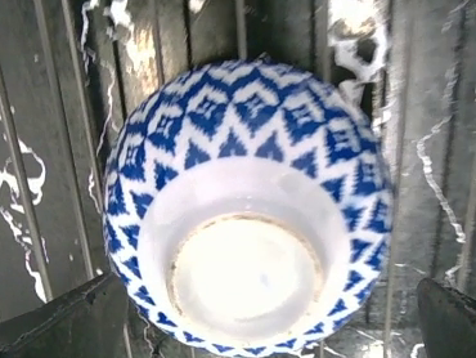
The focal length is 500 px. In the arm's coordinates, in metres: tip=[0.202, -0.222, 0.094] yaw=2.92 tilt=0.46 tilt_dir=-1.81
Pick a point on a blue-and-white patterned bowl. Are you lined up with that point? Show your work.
Blue-and-white patterned bowl: at (247, 219)
Going straight down, the gripper lands at: (273, 283)
Offset right in the image ~ -0.008 m
Offset up in the image ~ 0.020 m
Image right, in the arm's axes = (cos(yaw), sin(yaw)) = (cos(2.92), sin(2.92)) = (-0.976, 0.220)
Image up, in the arm's axes = (-sin(yaw), cos(yaw)) = (-0.220, -0.976)
Move = offset right * image right + offset up * image up = -0.008 * (-0.976, 0.220) + 0.020 * (-0.220, -0.976) = (0.003, -0.021) m
Target = tip + move = (0.202, -0.222) + (0.003, -0.021) = (0.205, -0.243) m
Distance to move = sqrt(0.003**2 + (-0.021)**2) = 0.021 m
Lined up (within 0.02 m)? 0.021 >= 0.02, so no
